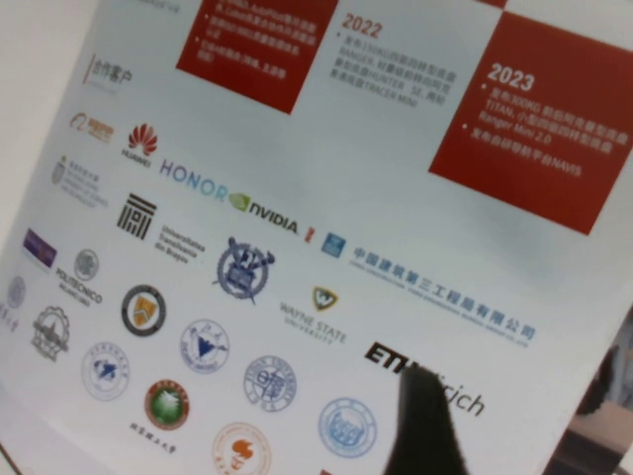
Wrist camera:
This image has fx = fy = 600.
How far is the page at (x=298, y=198) from me, looking through this camera?
Answer:
~0.168 metres
How far is point (x=341, y=166) from me, looking through this camera?
Answer:
~0.165 metres
How far is point (x=487, y=409) from me, looking through this camera?
Answer:
~0.156 metres
